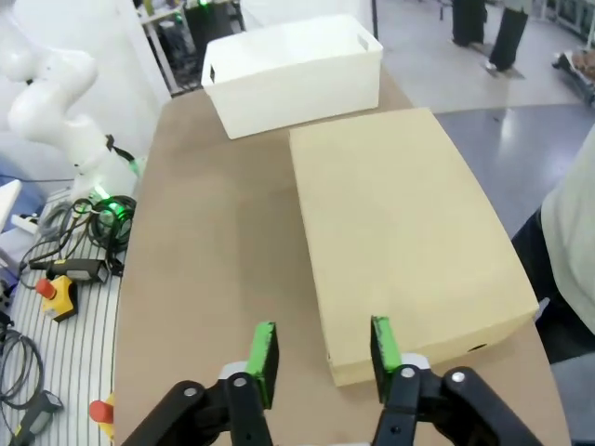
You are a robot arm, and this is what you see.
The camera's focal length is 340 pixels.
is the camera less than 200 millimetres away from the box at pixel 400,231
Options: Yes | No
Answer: No
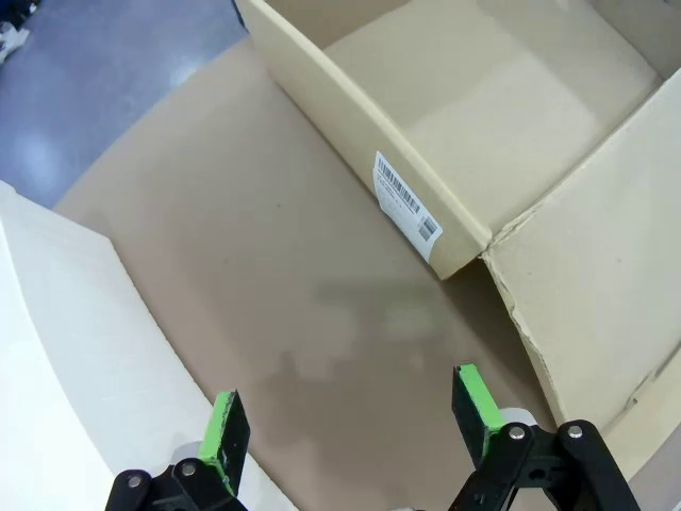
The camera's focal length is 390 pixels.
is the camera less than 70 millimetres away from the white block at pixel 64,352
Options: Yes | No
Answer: No
